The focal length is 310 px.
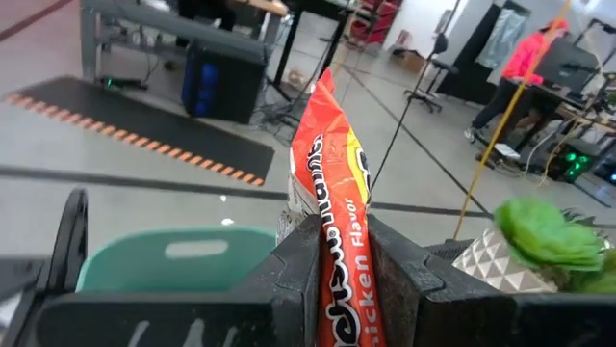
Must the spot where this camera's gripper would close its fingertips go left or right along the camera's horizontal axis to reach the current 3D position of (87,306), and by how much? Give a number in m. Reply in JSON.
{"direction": "left", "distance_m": 0.035}

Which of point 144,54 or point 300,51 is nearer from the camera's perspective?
point 144,54

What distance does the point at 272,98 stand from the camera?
2.92 metres

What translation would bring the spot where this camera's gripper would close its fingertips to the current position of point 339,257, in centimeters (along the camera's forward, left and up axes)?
(-2.2, 0.2, -0.4)

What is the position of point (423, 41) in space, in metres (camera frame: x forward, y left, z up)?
(5.723, -2.077, 2.483)

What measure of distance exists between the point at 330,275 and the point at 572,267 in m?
0.29

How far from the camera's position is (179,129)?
2.10 metres

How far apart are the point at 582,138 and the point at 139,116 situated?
5.41 metres

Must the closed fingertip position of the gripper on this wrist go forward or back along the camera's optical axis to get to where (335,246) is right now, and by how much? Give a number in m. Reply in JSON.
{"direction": "back", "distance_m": 0.020}

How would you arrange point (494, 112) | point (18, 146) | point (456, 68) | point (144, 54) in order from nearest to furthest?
point (18, 146)
point (144, 54)
point (494, 112)
point (456, 68)

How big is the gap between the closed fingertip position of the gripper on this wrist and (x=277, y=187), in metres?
1.87

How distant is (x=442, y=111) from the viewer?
5.11 m

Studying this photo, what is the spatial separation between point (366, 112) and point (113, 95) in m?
2.57

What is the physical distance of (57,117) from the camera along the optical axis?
1.77m

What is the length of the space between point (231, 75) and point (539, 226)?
2.19 meters

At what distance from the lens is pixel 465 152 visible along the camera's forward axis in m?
3.85

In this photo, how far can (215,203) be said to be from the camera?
5.445 feet

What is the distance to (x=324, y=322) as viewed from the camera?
0.09m

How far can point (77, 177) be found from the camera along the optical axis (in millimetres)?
1480

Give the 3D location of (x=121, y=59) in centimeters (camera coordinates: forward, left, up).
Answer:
(259.4, 158.5, 98.4)

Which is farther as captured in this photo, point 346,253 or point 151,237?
point 151,237

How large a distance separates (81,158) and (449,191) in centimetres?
272.5

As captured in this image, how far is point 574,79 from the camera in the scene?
11.686 ft

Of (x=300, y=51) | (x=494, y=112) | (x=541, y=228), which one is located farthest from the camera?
(x=494, y=112)

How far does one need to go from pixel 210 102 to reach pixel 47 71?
1073 mm

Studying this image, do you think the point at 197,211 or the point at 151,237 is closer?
the point at 151,237

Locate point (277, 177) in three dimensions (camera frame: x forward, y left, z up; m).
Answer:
(2.046, 0.214, -0.008)
